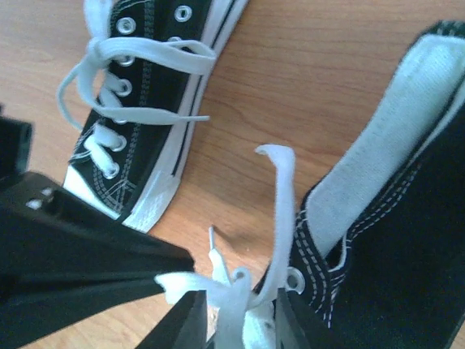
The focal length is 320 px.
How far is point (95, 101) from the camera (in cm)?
18.3
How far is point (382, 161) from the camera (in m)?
0.108
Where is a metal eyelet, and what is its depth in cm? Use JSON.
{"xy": [126, 24], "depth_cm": 18.2}
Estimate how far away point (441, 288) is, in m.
0.109
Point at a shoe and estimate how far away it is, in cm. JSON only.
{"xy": [157, 49], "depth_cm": 15.5}
